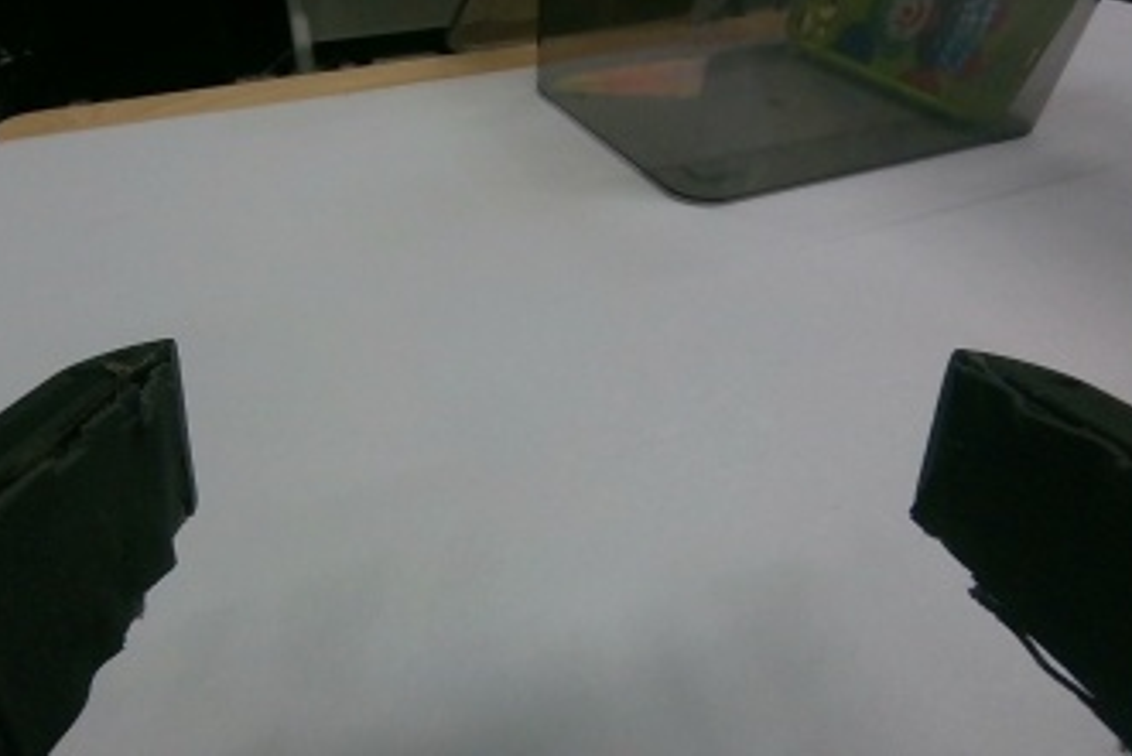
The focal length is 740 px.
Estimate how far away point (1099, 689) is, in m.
0.069
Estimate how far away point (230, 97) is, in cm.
46.5
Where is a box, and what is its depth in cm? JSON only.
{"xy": [774, 63], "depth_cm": 28.4}
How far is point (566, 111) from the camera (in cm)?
39.6
